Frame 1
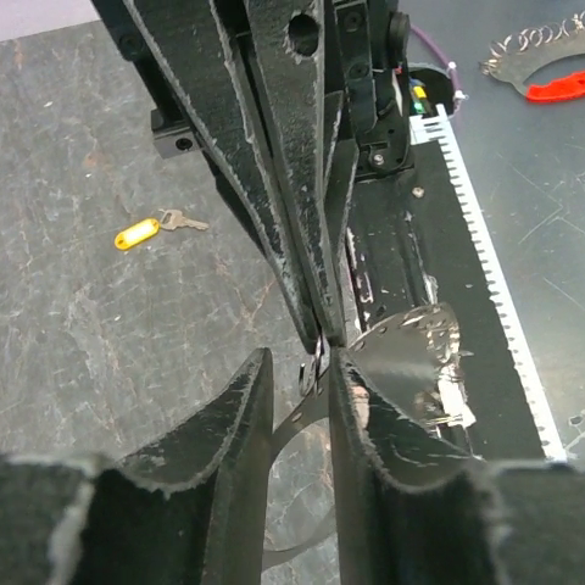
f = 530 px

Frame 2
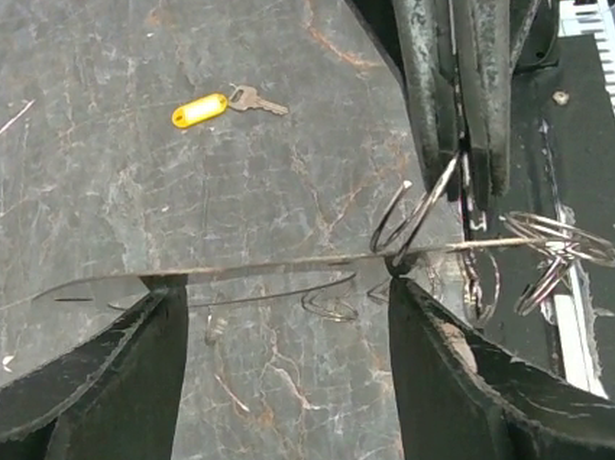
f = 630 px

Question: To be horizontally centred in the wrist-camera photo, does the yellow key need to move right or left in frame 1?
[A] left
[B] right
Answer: [B]

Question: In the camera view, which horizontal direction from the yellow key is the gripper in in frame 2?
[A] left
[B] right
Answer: [B]

